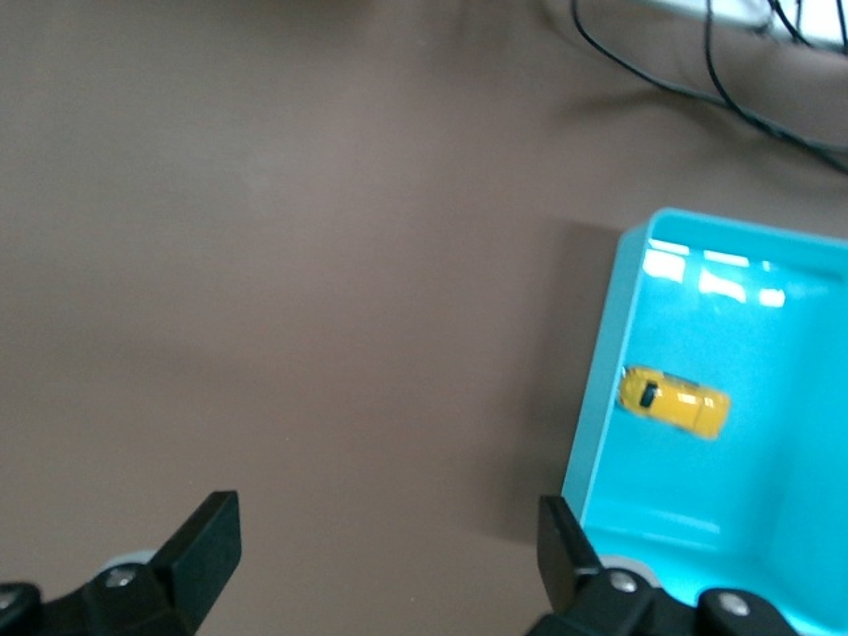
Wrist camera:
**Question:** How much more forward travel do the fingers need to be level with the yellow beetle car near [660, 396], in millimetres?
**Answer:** Close to 304mm.

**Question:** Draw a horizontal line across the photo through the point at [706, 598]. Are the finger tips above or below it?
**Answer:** The finger tips appear above the point at [706, 598] in the photo.

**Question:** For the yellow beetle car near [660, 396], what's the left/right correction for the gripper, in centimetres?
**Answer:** Something like 23.0cm to the right.

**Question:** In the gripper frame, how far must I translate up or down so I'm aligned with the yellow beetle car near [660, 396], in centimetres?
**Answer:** You'd move 4.7cm down.

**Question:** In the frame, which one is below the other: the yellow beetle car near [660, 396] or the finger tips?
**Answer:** The finger tips appear below the yellow beetle car near [660, 396] in the frame.

